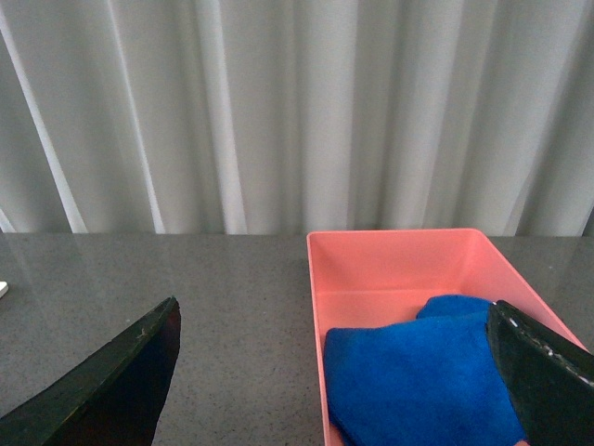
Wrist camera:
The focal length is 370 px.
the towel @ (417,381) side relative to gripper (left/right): right
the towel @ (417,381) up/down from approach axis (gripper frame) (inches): down 9.3
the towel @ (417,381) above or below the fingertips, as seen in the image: below
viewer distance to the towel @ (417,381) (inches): 14.0
